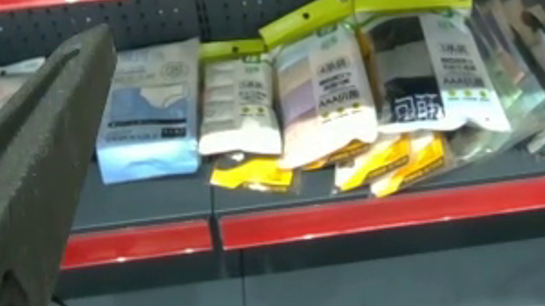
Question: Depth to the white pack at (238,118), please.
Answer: About 71.3 cm from the camera.

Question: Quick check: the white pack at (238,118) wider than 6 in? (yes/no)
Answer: no

